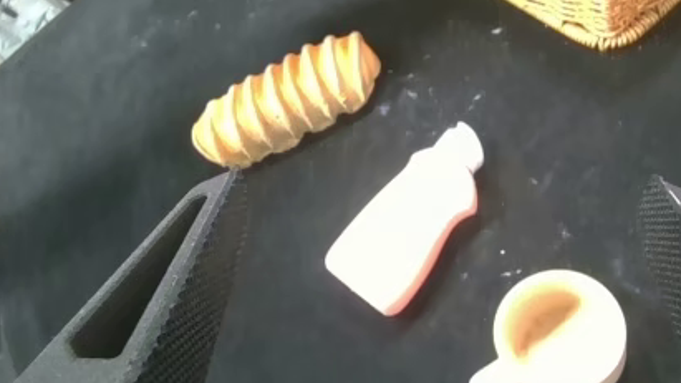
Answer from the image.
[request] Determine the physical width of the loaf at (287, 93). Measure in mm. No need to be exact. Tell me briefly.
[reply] Roughly 55 mm.
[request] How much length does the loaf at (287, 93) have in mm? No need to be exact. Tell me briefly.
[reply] It comes to about 146 mm.
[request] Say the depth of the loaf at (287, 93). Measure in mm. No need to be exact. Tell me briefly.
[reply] Estimated at 372 mm.
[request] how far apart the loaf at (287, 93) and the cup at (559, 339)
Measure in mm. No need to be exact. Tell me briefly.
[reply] That's roughly 239 mm.
